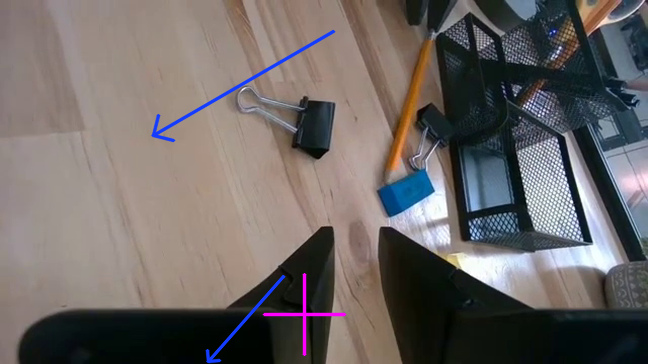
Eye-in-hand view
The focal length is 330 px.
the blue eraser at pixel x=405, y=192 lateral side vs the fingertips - Right
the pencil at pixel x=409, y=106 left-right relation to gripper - Right
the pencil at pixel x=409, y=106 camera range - 10.2 inches
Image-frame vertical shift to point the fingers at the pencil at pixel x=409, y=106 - Up
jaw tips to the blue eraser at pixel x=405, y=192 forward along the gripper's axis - 4.3 inches
